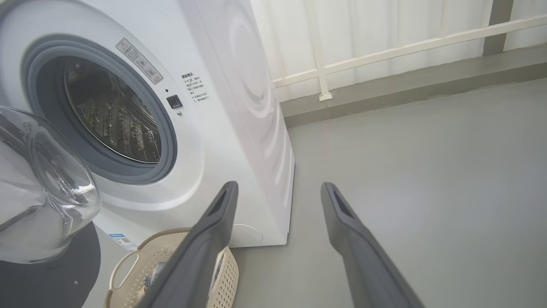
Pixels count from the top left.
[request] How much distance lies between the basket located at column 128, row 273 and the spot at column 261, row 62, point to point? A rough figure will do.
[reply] About 71 cm apart.
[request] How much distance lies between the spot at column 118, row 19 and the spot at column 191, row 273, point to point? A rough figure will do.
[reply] About 40 cm apart.
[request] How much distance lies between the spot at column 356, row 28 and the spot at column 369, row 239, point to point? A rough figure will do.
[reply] About 131 cm apart.
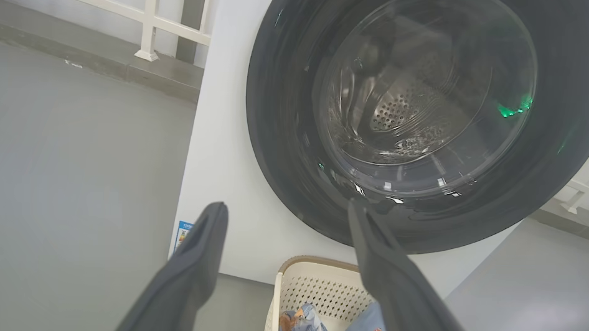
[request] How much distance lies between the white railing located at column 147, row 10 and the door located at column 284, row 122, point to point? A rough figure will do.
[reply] About 111 cm apart.
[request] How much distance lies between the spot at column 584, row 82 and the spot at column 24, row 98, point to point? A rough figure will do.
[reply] About 129 cm apart.
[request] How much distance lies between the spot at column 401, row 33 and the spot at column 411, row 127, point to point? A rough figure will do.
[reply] About 16 cm apart.
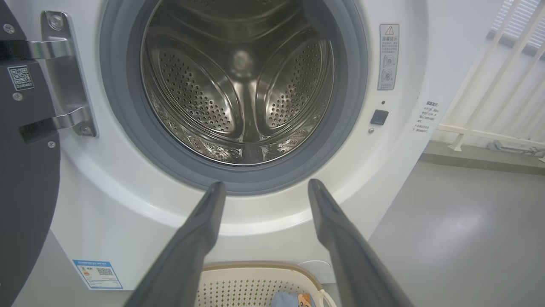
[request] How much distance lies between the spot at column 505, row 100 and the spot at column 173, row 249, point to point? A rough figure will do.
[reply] About 213 cm apart.
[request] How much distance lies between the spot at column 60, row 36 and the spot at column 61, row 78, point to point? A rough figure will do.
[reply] About 4 cm apart.
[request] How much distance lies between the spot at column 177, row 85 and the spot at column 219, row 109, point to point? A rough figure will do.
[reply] About 13 cm apart.
